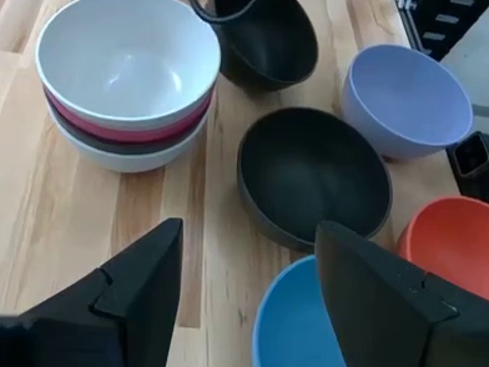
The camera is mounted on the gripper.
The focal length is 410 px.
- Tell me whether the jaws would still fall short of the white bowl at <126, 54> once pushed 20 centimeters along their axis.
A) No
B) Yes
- B
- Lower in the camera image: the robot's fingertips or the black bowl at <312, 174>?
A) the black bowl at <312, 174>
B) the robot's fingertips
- B
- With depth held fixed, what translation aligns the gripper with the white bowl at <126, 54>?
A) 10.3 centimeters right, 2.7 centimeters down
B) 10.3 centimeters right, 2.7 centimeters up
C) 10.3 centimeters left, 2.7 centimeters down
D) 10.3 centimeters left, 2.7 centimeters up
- D
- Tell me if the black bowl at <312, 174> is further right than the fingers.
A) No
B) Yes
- B
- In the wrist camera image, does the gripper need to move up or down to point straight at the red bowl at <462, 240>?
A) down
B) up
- A
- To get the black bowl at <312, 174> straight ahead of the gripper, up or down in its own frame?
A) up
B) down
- B
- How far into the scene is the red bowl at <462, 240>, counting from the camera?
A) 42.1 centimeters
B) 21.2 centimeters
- A
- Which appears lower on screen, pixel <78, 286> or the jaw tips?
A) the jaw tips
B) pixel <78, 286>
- B
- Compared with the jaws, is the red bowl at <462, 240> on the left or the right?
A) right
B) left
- A
